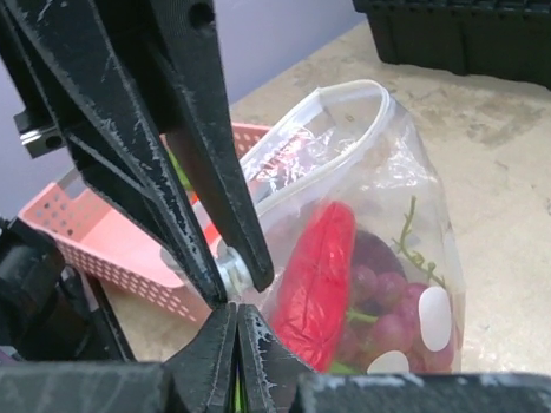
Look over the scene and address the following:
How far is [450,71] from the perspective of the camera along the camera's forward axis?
25.97 inches

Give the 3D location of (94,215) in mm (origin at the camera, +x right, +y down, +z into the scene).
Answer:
(-237, 11, 656)

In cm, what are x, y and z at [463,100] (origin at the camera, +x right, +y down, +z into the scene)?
(21.8, -12.4, 60.7)

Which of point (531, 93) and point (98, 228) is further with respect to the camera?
point (98, 228)

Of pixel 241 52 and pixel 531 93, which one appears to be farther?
pixel 241 52

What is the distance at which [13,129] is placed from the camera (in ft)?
2.160

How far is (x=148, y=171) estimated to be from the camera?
14.0 centimetres

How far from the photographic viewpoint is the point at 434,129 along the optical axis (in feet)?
1.917

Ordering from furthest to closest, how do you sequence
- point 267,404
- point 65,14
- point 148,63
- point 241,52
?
point 241,52, point 148,63, point 65,14, point 267,404

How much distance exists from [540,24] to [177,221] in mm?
491

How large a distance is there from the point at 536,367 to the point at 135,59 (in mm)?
341

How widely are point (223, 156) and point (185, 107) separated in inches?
0.69

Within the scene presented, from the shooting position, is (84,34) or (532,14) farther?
(532,14)

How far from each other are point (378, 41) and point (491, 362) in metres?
0.470

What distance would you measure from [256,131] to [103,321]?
0.256 m

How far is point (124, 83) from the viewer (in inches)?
5.26

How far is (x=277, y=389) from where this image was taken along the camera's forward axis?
0.270ft

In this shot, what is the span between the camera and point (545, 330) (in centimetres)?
37.9

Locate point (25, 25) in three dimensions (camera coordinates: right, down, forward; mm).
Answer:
(-60, -44, 118)

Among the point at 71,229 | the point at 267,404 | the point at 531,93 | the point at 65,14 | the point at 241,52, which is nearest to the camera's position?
the point at 267,404

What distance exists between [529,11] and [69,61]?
499mm

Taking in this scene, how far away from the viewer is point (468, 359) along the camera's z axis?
1.250ft

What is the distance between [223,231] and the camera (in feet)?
0.528
